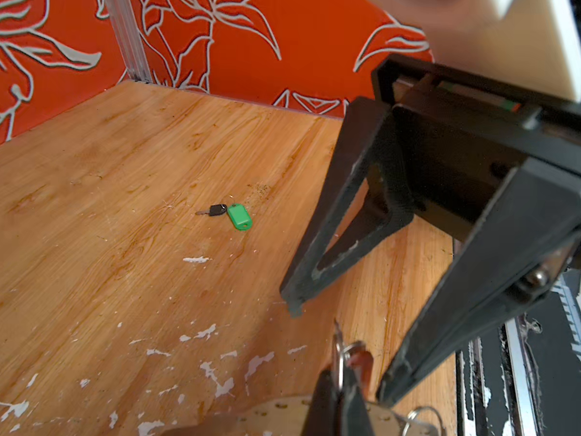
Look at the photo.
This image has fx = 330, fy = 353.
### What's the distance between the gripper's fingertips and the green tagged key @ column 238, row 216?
approx 362 millimeters

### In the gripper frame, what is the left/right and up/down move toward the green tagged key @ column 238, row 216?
127 millimeters to the left; 123 millimeters down

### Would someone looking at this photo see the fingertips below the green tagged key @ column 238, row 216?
yes

